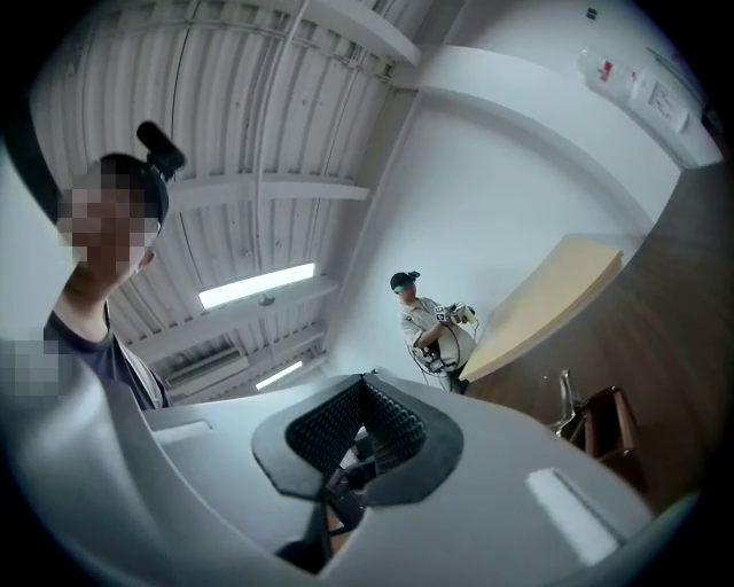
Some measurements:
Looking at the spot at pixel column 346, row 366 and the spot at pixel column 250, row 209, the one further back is the spot at pixel column 346, row 366.
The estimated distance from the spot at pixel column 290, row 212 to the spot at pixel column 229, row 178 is 0.77 m.
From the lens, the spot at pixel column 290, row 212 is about 1.77 m away.
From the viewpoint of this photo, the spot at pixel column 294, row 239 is 2.07 m away.
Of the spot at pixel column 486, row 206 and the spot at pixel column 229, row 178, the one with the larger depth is the spot at pixel column 486, row 206.
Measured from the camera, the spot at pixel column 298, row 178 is 1.48 m away.
